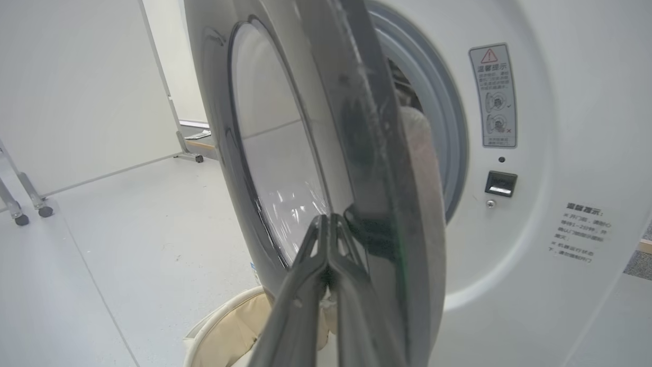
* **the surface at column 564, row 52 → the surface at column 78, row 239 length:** 1.665 m
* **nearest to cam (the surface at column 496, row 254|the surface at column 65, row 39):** the surface at column 496, row 254
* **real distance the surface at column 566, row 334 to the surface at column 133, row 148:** 2.373 m
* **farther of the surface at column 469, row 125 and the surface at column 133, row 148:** the surface at column 133, row 148
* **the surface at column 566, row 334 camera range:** 0.225 m
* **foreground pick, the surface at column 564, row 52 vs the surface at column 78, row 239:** the surface at column 564, row 52
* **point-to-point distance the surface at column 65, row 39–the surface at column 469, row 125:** 2.246 m
